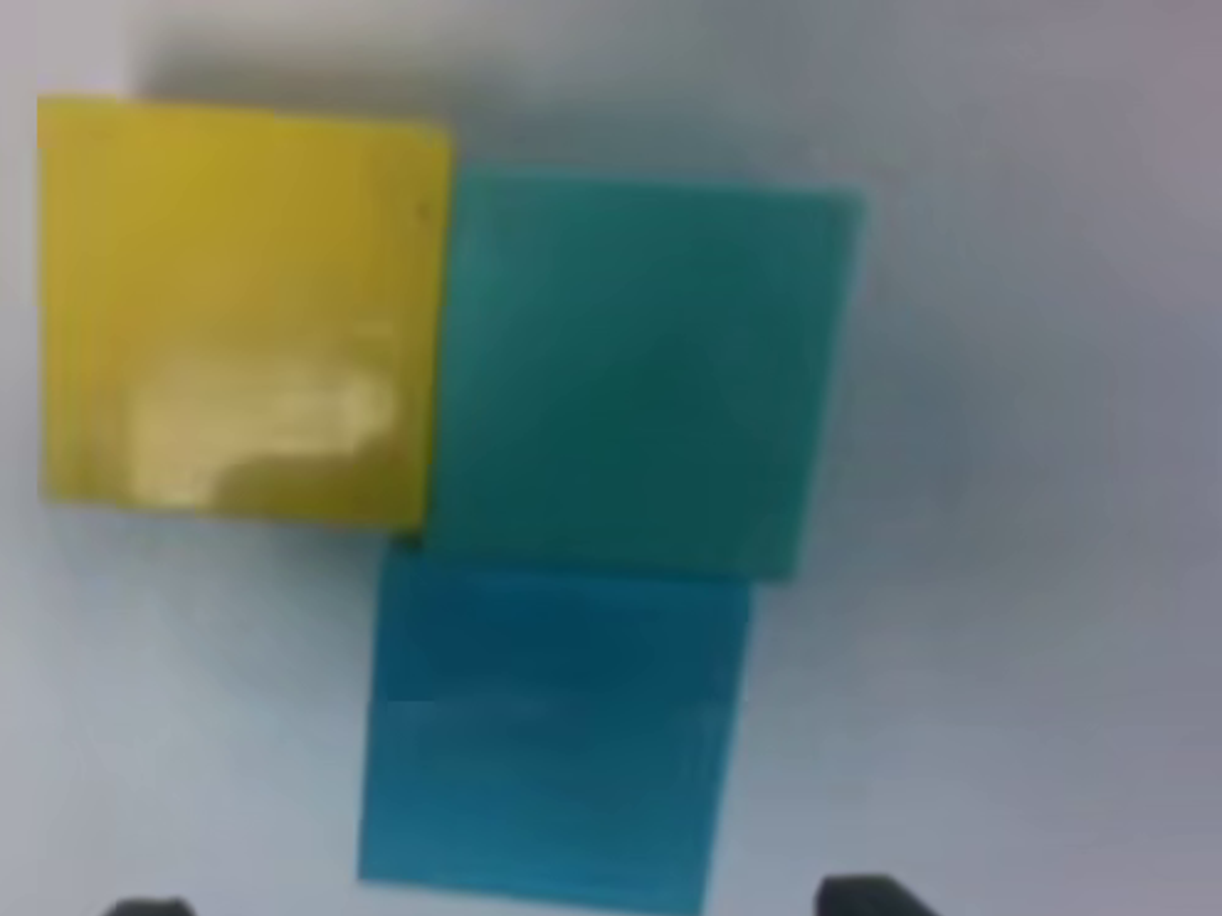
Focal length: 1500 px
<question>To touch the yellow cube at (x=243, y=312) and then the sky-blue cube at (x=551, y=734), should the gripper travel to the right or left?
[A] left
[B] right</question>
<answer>B</answer>
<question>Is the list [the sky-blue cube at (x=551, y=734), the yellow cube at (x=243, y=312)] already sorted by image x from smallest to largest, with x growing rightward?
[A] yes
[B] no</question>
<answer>B</answer>
